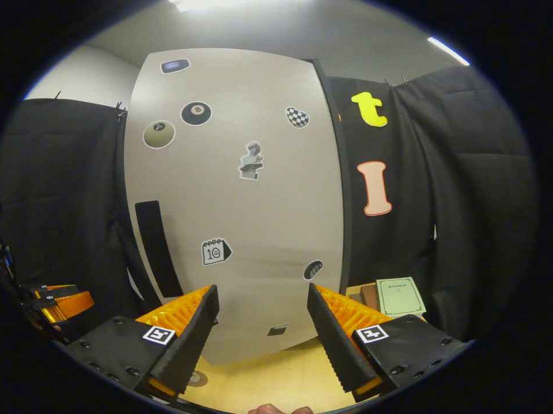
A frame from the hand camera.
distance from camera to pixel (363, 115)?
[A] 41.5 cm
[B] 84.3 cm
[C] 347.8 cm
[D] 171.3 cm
B
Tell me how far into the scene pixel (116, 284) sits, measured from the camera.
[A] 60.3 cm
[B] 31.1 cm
A
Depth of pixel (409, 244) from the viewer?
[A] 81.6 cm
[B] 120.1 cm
A
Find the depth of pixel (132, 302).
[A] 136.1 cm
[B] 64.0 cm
B
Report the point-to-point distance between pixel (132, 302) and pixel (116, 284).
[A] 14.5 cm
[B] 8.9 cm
A
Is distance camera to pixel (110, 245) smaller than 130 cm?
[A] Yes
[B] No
A
